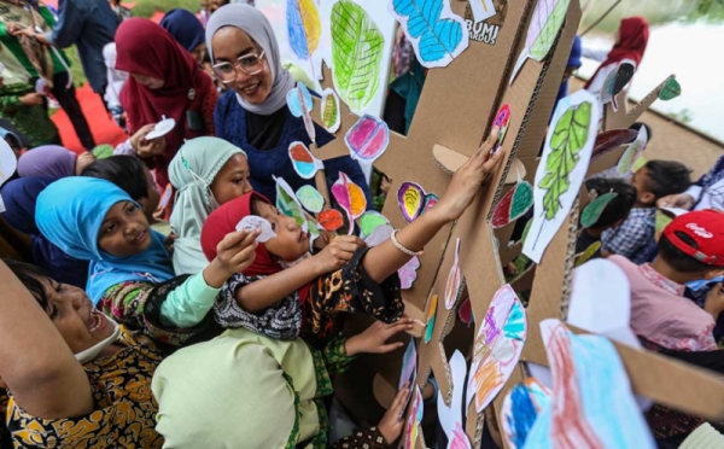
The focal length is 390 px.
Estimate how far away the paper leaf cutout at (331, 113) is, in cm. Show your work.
Opposite edges: (330, 88), (330, 133)
Real size ~ 10.4 cm
Size in pixels = 133 - 88 = 45 px
Distance from the camera = focal length * real size / size in pixels = 390 * 10.4 / 45 = 90.1 cm
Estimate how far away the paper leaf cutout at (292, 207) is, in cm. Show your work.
Opposite edges: (275, 176), (307, 232)
Real size ~ 19.0 cm
Size in pixels = sqrt((307 - 275)**2 + (232 - 176)**2) = 64 px
Distance from the camera = focal length * real size / size in pixels = 390 * 19.0 / 64 = 115.8 cm
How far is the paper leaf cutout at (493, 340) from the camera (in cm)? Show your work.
Opposite edges: (515, 291), (467, 408)
Real size ~ 13.8 cm
Size in pixels = sqrt((515 - 467)**2 + (408 - 291)**2) = 126 px
Distance from the camera = focal length * real size / size in pixels = 390 * 13.8 / 126 = 42.7 cm
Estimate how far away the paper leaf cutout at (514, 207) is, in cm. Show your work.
Opposite edges: (492, 226), (532, 186)
Real size ~ 8.7 cm
Size in pixels = sqrt((532 - 492)**2 + (226 - 186)**2) = 57 px
Distance from the camera = focal length * real size / size in pixels = 390 * 8.7 / 57 = 59.5 cm
